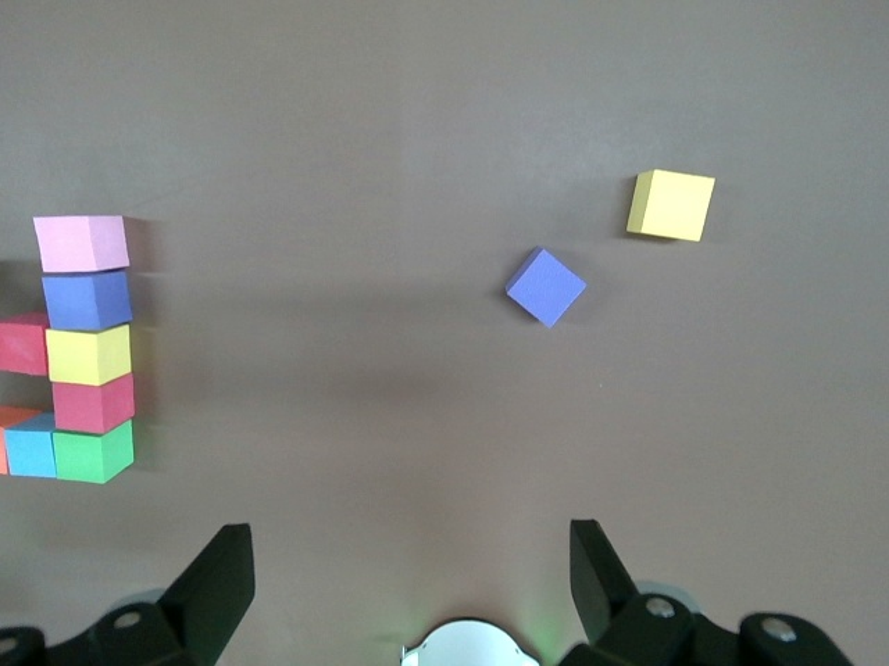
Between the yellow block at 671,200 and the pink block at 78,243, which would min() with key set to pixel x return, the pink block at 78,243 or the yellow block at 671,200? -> The pink block
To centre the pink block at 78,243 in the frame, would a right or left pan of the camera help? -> Left
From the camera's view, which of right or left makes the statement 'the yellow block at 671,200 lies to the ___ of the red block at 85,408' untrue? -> Left
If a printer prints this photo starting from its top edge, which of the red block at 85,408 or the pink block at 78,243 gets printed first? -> The pink block
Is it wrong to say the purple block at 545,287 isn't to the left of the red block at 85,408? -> No
